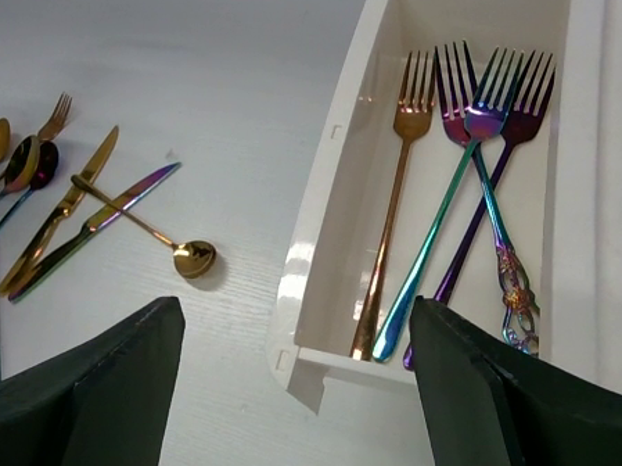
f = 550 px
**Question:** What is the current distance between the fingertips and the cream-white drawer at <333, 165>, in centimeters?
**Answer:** About 14.6 cm

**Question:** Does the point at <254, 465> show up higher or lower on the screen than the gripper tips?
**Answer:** Lower

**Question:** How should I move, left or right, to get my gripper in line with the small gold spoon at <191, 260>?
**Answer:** Left

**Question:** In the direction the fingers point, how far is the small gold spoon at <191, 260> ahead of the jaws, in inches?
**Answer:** About 8.9 in

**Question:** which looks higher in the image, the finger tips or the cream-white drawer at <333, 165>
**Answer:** The cream-white drawer at <333, 165>

